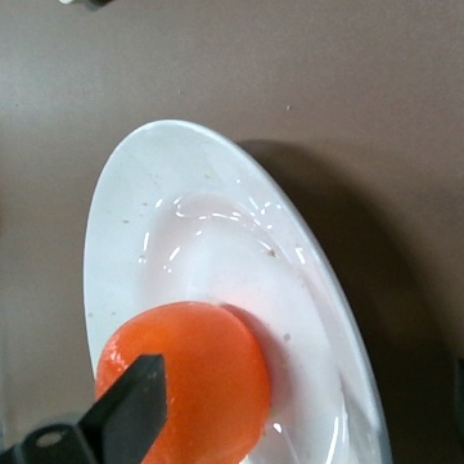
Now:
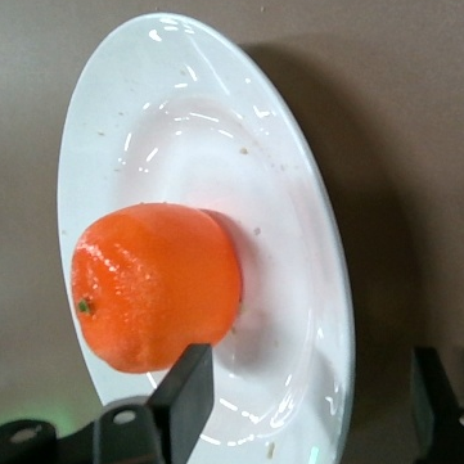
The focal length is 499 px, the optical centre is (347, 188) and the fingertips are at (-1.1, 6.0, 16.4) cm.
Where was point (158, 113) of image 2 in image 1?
[181, 209]
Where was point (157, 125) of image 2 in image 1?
[180, 222]
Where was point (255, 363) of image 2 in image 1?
out of view
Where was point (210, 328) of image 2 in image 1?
[239, 445]
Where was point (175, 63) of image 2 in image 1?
[193, 164]
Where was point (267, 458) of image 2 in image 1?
out of view
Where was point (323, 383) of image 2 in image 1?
out of view
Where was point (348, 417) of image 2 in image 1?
out of view
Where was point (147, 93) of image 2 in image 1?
[169, 186]
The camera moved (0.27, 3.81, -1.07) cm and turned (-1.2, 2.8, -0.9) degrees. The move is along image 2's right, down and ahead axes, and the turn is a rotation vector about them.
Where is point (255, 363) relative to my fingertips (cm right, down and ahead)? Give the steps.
In image 1: out of view, so can't triangulate
Depth by eye: about 22.5 cm
Right of the camera = (x - centre x) * depth / focal length = (255 - 347) * 22.5 / 499 = -4.1 cm
Down from the camera = (y - centre y) * depth / focal length = (363 - 188) * 22.5 / 499 = 7.9 cm
From the fingertips = (right, down, depth) - fingertips = (-4.1, 7.9, 22.5) - (-1.1, 6.0, 16.4) = (-3.0, 1.9, 6.1) cm
If I closed now, would that point be between the fingertips? no
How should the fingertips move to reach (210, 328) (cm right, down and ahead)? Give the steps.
In image 1: (239, 445)
Lens distortion: small
Without the rotation = (239, 445) rotated by (1.2, -2.8, 0.9) degrees = (210, 433)
Parallax in y = 433 - 328 = 105 px
Pixels from centre = 433 - 188 = 245 px
Depth = (focal length * move down - pixels from centre * move ahead) / parallax = (499 * 3.81 - 245 * (-1.07)) / 105 = (1901.19 - (-262.15)) / 105 = 2163.34 / 105 = 20.6 cm
Right of the camera = (x - centre x) * depth / focal length = (210 - 347) * 20.6 / 499 = -5.7 cm
Down from the camera = (y - centre y) * depth / focal length = (328 - 188) * 20.6 / 499 = 5.8 cm
From the fingertips = (right, down, depth) - fingertips = (-5.7, 5.8, 20.6) - (-1.1, 6.0, 16.4) = (-4.6, -0.2, 4.2) cm
If I closed now, would that point be between the fingertips? no
